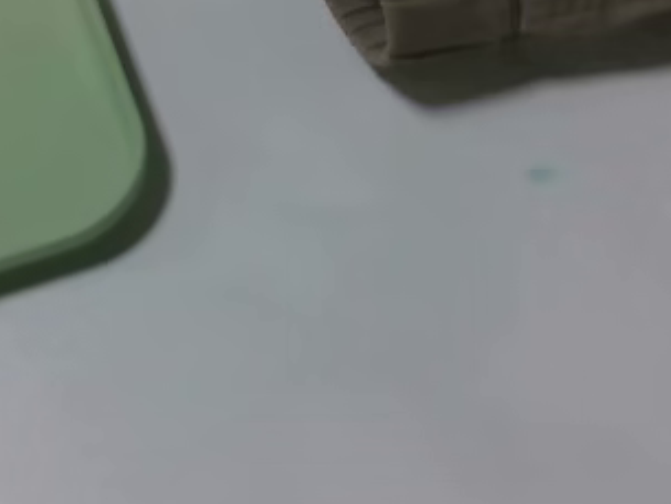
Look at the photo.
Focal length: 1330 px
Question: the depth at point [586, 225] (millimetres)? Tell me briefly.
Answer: 405 mm or so.

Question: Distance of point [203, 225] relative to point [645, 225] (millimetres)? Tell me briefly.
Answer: Just about 132 mm.

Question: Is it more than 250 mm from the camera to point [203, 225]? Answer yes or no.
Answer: Yes

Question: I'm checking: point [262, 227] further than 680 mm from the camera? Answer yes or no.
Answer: No

